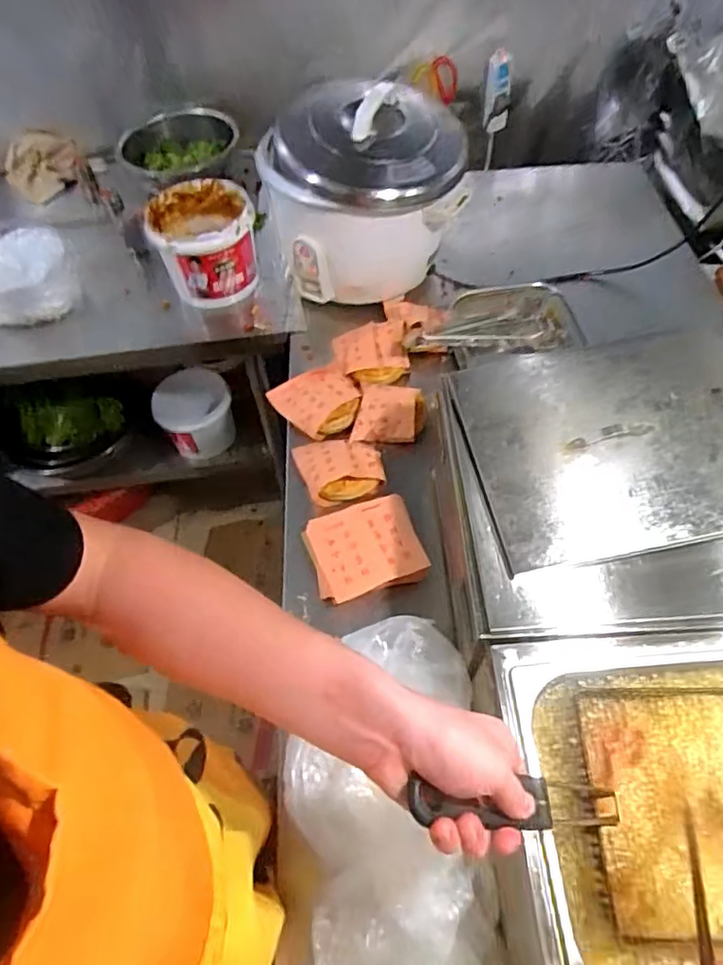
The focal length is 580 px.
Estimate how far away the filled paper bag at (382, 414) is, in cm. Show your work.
Edges: (355, 419), (424, 419)
True size ≈ 11.0 cm
Size in the image = 424 - 355 = 69 px
Distance from the camera = focal length × true size / size in the image = 580 × 11.0 / 69 = 92.5 cm
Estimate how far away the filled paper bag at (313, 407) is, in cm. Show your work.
Edges: (287, 422), (355, 384)
True size ≈ 12.7 cm
Size in the image = √((355 - 287)² + (422 - 384)²) = 78 px
Distance from the camera = focal length × true size / size in the image = 580 × 12.7 / 78 = 94.4 cm
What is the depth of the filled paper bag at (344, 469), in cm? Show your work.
Edges: (298, 472), (385, 472)
True size ≈ 13.2 cm
Size in the image = 385 - 298 = 87 px
Distance from the camera = focal length × true size / size in the image = 580 × 13.2 / 87 = 88.0 cm
